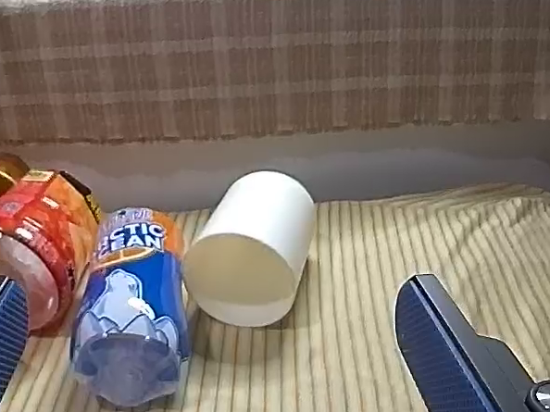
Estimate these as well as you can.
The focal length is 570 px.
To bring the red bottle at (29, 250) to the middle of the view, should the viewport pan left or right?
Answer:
Left
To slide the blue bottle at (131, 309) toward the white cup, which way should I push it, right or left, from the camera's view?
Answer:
Right
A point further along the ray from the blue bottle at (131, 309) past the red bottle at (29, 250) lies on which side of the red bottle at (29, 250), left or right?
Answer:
Left
